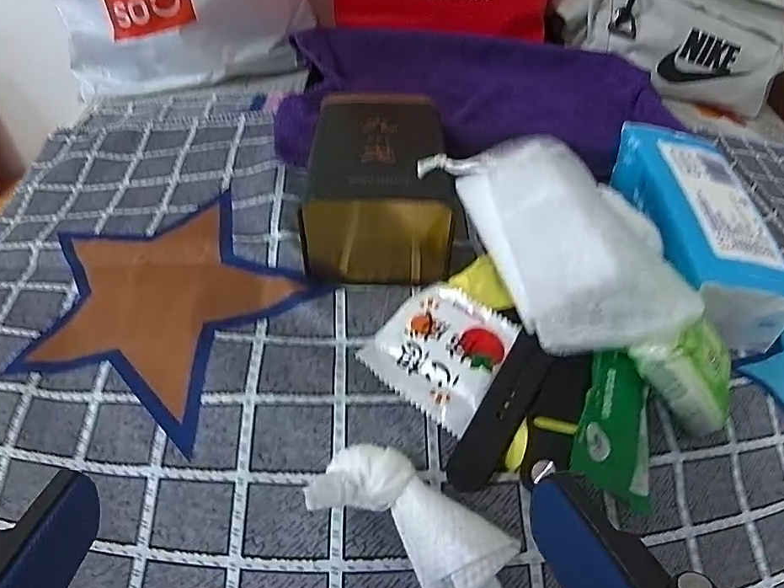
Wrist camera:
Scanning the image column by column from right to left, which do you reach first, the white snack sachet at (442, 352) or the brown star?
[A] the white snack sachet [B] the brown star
[A]
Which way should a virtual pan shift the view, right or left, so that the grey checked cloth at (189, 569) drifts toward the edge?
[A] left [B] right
[B]
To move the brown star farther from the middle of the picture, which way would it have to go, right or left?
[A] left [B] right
[A]
